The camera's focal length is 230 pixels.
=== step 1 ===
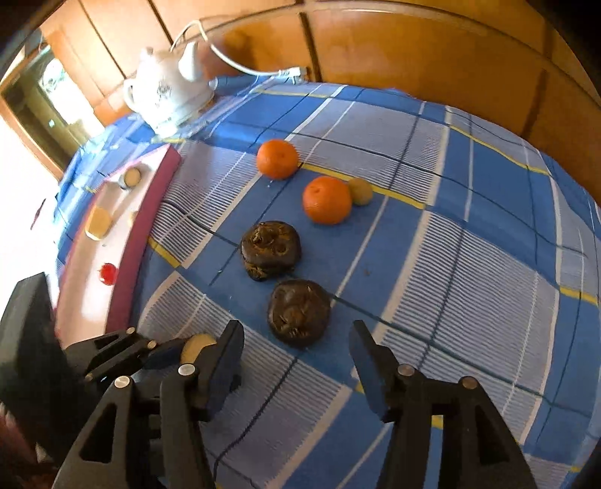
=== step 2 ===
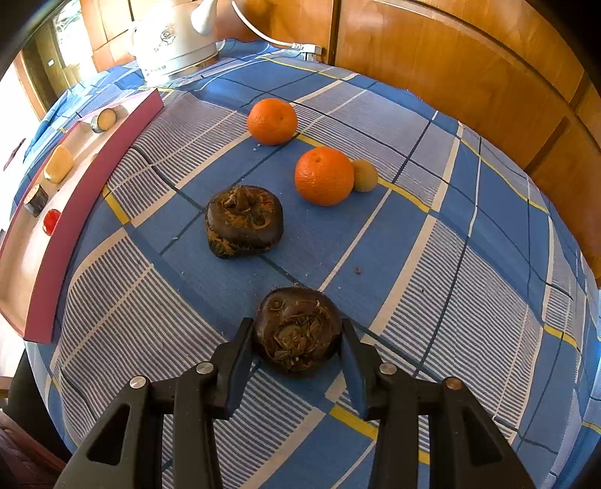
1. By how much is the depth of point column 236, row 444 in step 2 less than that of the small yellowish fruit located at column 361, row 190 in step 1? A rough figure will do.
0.09 m.
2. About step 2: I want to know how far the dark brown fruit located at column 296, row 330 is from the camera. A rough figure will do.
0.10 m.
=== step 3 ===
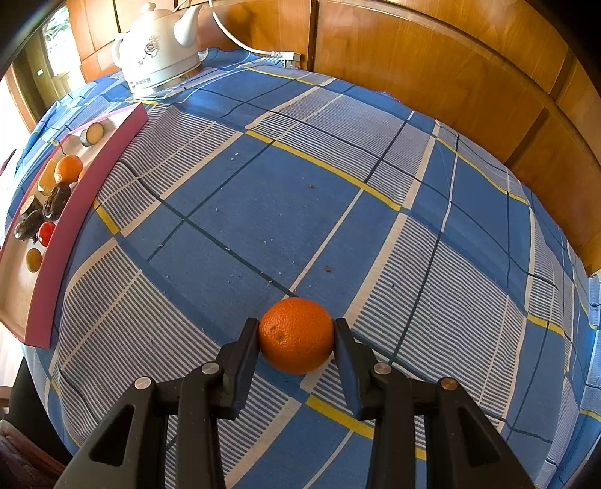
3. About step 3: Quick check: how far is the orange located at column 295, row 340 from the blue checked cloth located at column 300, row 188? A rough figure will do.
0.12 m.
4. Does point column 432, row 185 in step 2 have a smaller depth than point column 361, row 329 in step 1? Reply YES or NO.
NO.
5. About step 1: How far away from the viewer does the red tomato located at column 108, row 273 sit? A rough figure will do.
0.20 m.
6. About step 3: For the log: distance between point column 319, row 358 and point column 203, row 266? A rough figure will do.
0.09 m.
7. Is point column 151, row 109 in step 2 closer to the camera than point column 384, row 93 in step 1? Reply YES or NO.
YES.
